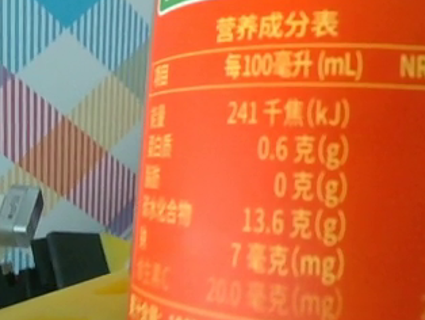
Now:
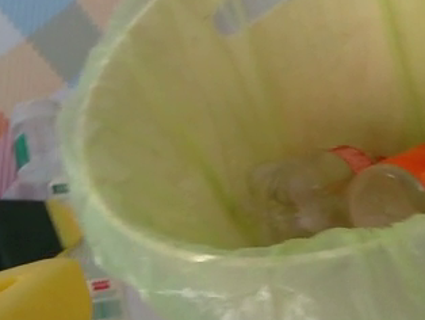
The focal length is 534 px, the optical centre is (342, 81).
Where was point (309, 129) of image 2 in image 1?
hidden
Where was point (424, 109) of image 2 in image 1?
out of view
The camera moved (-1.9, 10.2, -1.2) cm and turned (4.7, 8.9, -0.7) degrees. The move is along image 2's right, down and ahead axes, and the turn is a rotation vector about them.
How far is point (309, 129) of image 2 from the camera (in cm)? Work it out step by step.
Match in image 1: hidden, so can't triangulate
Estimated depth ≈ 41.0 cm
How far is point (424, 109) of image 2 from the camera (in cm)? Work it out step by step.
Match in image 1: out of view, so can't triangulate
Estimated depth ≈ 43.5 cm
